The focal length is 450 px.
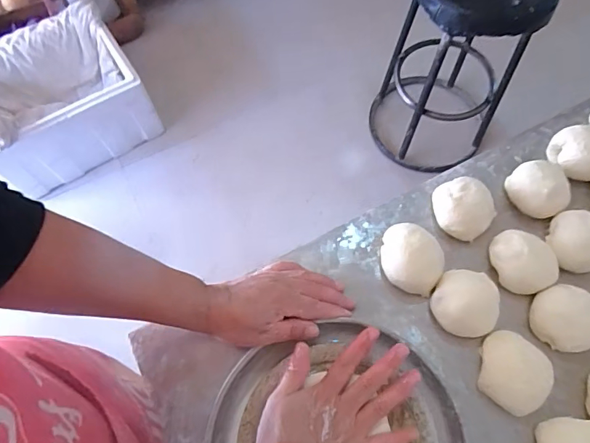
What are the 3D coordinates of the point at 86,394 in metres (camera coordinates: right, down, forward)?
(-0.172, 0.142, 0.379)

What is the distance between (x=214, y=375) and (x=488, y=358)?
27.9 centimetres

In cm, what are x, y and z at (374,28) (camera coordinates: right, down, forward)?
(35.3, -85.5, 199.3)

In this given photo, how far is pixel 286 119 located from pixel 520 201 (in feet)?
4.00

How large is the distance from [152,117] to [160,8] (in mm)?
589

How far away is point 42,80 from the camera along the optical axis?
140.2cm

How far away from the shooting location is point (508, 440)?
0.44m

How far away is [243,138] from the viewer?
162.4 centimetres

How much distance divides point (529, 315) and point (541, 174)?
158mm

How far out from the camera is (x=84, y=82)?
145.4cm

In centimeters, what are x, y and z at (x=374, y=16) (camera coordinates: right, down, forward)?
(35.5, -91.3, 200.5)

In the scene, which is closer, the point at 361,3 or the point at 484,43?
the point at 484,43

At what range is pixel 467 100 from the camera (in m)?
1.53

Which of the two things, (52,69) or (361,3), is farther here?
(361,3)

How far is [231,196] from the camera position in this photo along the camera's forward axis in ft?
5.16

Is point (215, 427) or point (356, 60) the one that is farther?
point (356, 60)

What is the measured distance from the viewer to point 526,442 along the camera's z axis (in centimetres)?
44.6

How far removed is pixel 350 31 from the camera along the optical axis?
1909mm

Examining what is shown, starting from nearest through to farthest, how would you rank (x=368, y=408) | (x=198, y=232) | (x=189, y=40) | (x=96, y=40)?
(x=368, y=408), (x=96, y=40), (x=198, y=232), (x=189, y=40)

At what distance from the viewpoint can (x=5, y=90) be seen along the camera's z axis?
132.2 cm

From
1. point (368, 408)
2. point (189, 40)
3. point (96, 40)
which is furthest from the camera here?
point (189, 40)

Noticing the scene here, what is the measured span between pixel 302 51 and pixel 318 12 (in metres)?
0.17

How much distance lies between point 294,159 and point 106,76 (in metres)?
0.67
